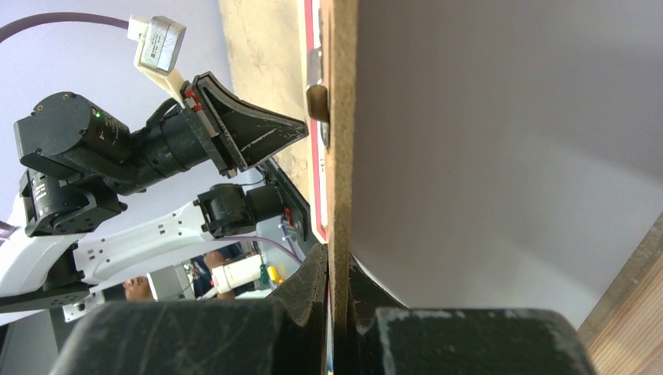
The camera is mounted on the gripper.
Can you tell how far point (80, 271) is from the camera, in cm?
49.9
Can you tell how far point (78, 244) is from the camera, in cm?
51.0
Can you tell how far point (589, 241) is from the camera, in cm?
16.2
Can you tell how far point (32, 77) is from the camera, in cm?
60.4
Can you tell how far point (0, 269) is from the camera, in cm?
39.1
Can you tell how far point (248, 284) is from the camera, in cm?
117.8
